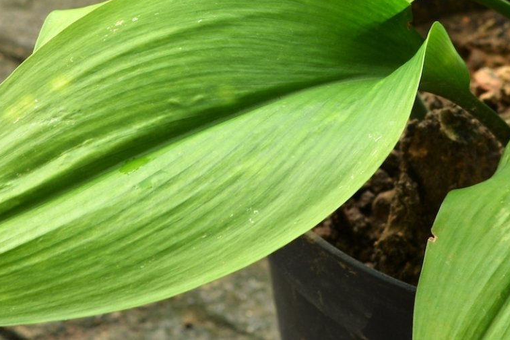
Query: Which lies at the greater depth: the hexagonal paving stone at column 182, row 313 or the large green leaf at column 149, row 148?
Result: That's the hexagonal paving stone.
